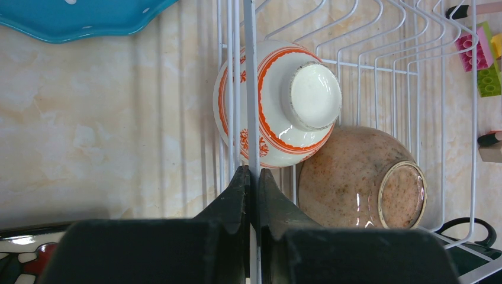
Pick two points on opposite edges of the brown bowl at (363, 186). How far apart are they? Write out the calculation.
Physical span ≈ 11.2 cm
Opposite edges: (300, 175), (423, 178)
Apparent span = √((423 - 300)² + (178 - 175)²) = 123 px
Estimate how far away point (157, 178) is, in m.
0.217
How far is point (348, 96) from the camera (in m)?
0.315
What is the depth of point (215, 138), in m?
0.240
